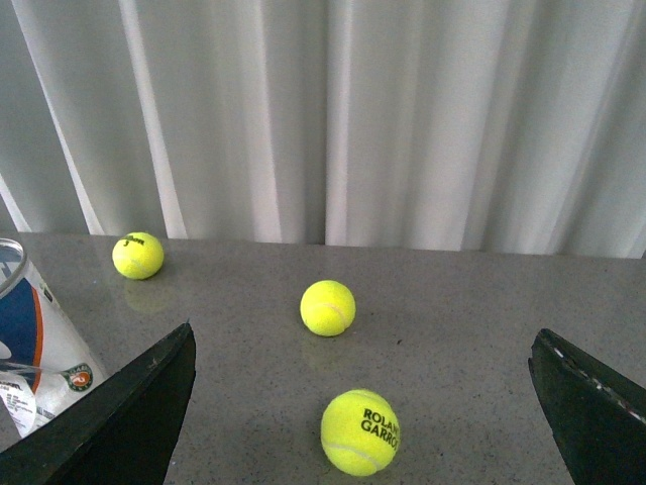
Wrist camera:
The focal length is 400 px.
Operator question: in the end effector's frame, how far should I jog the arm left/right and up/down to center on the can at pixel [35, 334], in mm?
Left 186 mm, down 100 mm.
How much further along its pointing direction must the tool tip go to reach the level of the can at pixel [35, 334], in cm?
10.9 cm.
